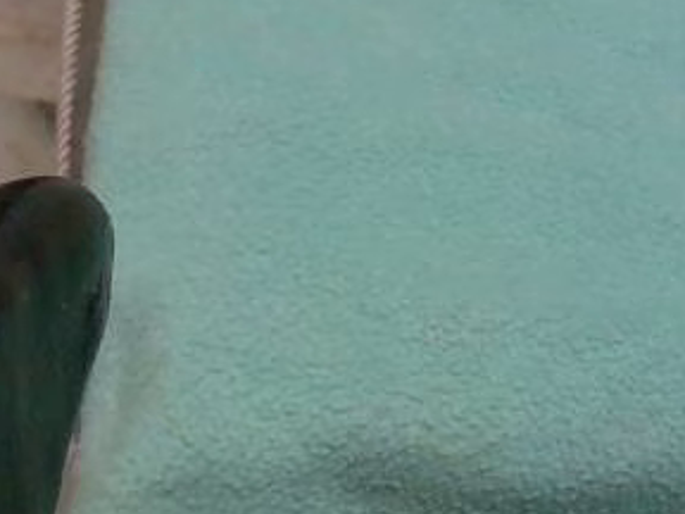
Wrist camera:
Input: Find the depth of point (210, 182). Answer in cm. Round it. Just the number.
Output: 25
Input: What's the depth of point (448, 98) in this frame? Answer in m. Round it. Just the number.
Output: 0.28
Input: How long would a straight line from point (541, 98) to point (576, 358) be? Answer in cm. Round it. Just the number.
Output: 9
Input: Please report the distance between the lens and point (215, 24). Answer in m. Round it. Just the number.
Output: 0.29
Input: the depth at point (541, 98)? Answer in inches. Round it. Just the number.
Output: 11
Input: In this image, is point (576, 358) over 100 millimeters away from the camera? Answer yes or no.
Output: Yes.
